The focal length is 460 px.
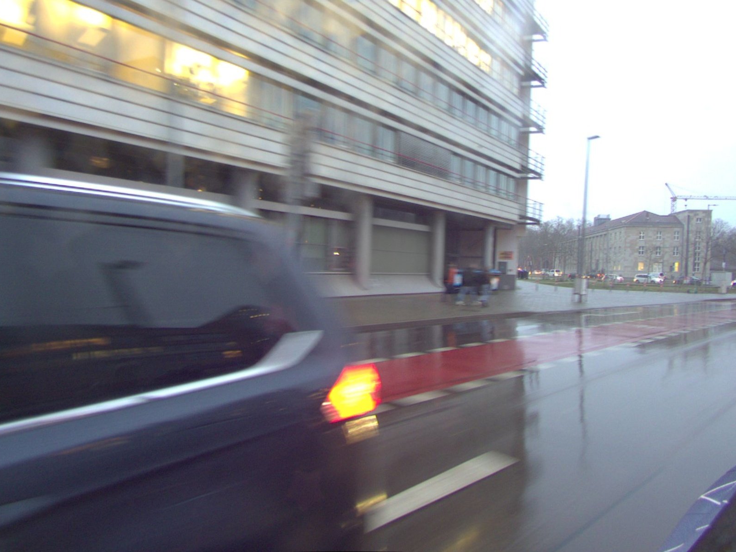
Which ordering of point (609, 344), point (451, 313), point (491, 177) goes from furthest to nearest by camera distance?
point (491, 177)
point (451, 313)
point (609, 344)

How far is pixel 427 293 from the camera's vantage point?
22.8 meters

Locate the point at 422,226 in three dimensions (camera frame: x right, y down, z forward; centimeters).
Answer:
(290, -248, 2358)

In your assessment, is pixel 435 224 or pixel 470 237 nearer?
pixel 435 224

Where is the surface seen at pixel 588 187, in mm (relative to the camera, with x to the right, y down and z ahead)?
(12009, -4582, 25020)

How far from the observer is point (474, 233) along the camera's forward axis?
34887 mm

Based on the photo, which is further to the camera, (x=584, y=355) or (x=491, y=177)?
(x=491, y=177)

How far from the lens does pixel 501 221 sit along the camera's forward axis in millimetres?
34397

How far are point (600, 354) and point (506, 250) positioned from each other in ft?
86.9

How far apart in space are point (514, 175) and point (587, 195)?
5.89 m

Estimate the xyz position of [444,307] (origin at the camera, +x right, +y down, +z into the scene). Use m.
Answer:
(2.81, 1.10, 16.41)

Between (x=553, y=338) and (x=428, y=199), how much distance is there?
40.8ft

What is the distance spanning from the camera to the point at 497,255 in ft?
113

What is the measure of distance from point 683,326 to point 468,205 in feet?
42.6

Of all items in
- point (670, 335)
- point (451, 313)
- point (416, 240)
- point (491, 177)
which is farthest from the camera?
point (491, 177)

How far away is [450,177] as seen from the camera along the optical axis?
23.6 metres

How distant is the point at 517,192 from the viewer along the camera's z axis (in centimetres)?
3394

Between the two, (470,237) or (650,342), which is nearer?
(650,342)

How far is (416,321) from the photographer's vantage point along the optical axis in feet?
43.5

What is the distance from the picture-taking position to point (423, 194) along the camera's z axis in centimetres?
2160

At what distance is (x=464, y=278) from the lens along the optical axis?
61.0 ft

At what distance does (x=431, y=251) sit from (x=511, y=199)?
26.4 ft

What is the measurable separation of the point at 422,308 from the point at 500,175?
1546 centimetres
